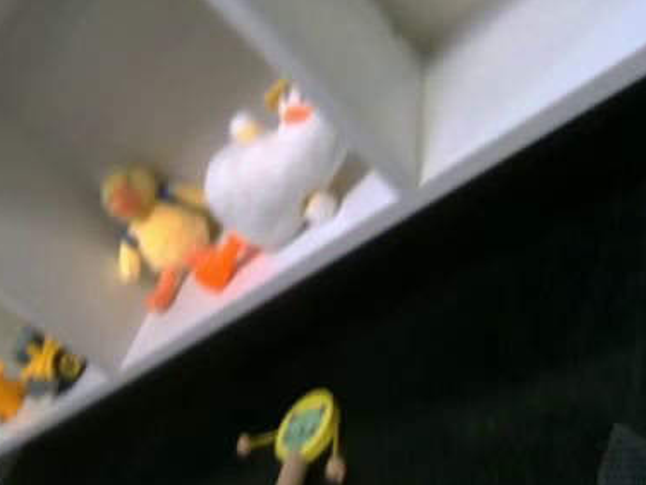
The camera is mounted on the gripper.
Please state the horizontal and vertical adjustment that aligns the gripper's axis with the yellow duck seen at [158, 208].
Shift 101 millimeters to the left and 130 millimeters down.

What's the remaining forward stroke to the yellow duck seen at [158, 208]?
Estimated 394 millimeters.

